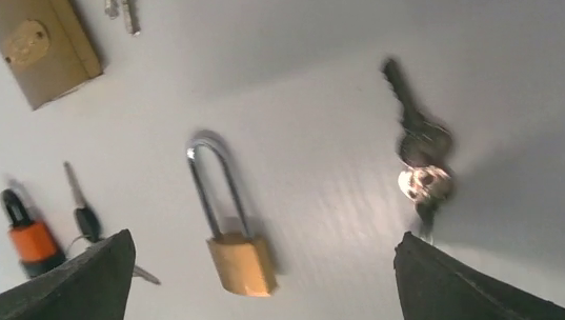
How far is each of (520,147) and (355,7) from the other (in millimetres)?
59

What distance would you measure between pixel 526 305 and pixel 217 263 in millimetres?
148

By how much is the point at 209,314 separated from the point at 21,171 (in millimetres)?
176

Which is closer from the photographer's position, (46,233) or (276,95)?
(276,95)

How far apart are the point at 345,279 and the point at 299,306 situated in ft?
0.12

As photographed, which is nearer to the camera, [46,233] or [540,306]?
[540,306]

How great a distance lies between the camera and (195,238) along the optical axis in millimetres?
230

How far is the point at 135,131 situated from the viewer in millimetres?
218

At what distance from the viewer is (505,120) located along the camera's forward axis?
0.401ft

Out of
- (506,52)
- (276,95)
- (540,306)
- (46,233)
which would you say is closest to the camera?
(540,306)

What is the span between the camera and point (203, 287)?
0.809 ft

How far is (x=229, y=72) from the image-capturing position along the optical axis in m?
0.17

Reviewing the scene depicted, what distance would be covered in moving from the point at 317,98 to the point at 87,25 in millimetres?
117

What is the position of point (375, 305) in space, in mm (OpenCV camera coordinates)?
(37, 58, 179)

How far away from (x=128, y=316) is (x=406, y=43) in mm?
288

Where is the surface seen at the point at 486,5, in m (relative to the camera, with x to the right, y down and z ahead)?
(0.050, -0.037, 0.114)

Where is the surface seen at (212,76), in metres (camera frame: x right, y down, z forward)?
(-0.027, -0.032, 0.174)

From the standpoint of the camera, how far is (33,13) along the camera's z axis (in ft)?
0.64

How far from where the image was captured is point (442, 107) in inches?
5.14

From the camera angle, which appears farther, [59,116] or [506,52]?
[59,116]

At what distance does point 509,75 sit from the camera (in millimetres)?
117

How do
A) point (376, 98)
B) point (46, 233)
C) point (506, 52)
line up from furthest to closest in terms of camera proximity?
point (46, 233)
point (376, 98)
point (506, 52)

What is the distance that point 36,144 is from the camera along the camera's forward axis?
0.931ft
